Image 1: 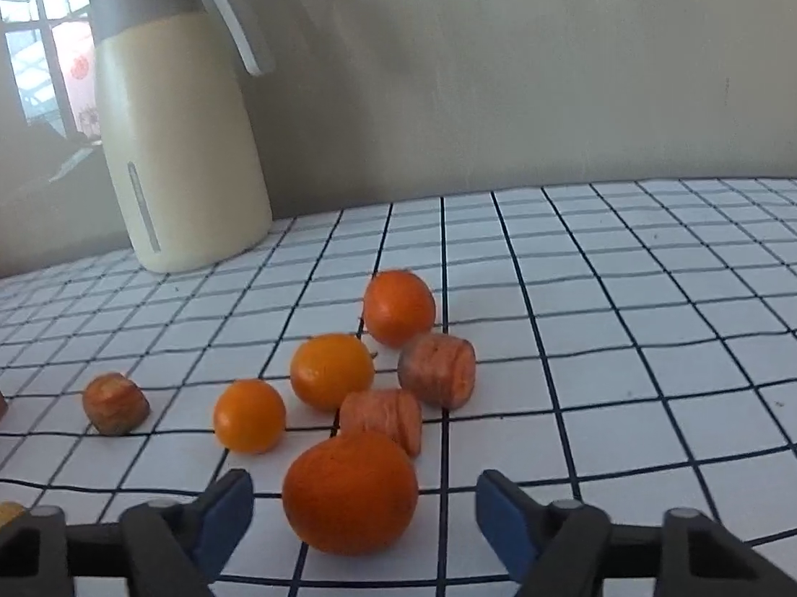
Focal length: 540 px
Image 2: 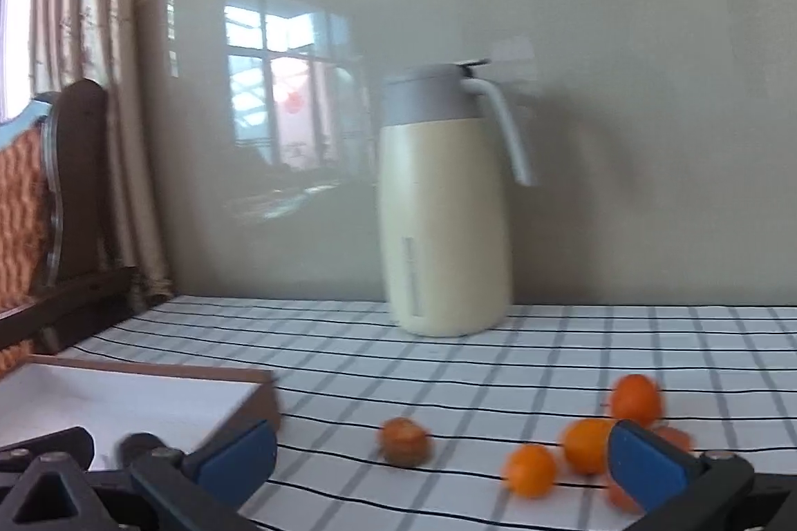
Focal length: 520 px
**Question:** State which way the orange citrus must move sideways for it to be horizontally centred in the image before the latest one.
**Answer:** right

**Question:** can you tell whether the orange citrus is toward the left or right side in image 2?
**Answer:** right

